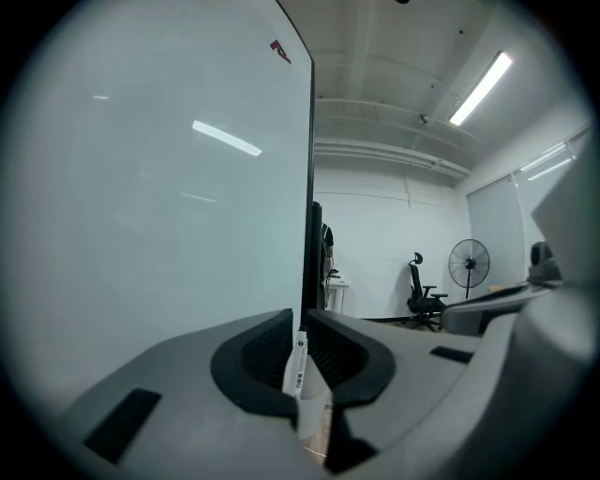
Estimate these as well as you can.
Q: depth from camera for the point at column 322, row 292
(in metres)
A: Roughly 1.30 m.
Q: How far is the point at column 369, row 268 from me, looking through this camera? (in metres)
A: Roughly 2.20 m.
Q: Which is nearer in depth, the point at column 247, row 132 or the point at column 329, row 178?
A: The point at column 247, row 132.
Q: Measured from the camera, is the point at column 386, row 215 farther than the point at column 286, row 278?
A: Yes.
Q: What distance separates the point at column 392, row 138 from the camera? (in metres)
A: Roughly 2.10 m.
